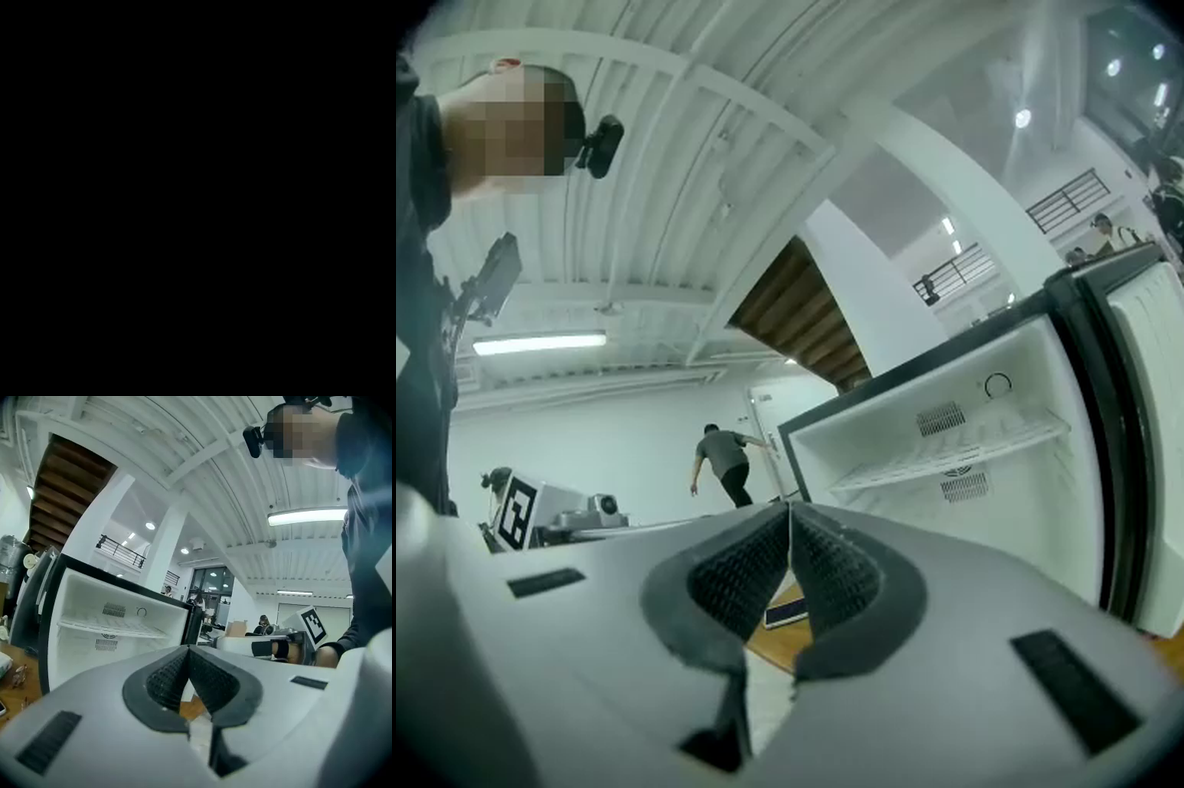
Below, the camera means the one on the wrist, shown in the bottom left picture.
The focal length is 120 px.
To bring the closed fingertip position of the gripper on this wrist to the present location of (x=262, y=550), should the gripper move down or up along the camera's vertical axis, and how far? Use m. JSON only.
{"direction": "up", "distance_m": 0.899}

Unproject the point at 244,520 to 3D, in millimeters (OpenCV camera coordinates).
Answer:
(875, -1251, 1781)

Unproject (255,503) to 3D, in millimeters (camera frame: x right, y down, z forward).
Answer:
(930, -1319, 1395)

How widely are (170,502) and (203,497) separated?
54.4cm

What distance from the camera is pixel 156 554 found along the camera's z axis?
1.192m

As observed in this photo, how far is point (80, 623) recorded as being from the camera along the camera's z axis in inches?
8.37

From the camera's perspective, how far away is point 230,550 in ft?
8.483

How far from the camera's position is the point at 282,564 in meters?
2.682

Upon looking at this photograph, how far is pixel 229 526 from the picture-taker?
204.7 cm

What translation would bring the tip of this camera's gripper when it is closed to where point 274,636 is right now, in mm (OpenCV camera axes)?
(119, 15, 39)

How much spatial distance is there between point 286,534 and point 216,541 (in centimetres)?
138.3

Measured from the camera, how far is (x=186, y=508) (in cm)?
152.5

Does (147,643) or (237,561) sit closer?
(147,643)

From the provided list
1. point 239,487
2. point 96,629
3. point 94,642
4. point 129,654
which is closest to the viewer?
point 96,629

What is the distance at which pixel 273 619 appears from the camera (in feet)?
15.201

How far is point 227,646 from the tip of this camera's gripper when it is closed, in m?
0.071

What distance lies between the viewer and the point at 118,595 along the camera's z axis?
1.327 feet

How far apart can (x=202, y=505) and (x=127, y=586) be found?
2086mm

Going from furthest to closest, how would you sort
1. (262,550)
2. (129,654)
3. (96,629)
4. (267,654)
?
1. (262,550)
2. (129,654)
3. (96,629)
4. (267,654)

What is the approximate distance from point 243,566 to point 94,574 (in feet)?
12.091

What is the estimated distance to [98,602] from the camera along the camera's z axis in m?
0.347

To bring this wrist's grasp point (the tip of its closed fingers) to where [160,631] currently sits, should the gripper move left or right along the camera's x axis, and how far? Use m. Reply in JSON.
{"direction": "left", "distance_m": 0.149}

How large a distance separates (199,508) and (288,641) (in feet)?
7.184

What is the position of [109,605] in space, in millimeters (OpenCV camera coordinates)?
(-335, 54, 380)

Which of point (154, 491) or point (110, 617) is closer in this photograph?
point (110, 617)

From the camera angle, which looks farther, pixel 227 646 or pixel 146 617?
pixel 146 617

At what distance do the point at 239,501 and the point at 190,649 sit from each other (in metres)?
2.091
